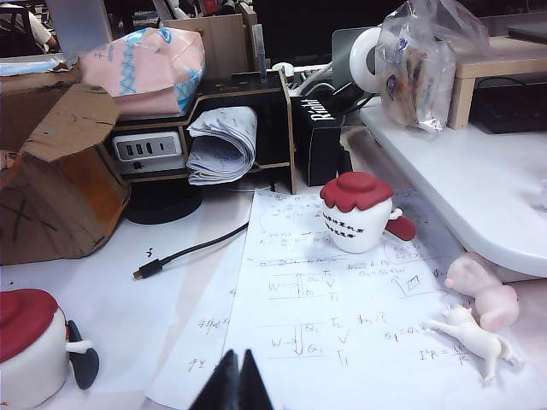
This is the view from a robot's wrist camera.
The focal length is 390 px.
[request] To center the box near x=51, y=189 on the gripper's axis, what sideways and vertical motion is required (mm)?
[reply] 199 mm to the left, then 90 mm down.
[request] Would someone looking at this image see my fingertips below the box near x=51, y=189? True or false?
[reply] True.
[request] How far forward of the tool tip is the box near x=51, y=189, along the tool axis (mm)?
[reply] 238 mm.
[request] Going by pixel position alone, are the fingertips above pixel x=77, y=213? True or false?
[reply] False.
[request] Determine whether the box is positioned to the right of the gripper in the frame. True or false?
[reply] False.
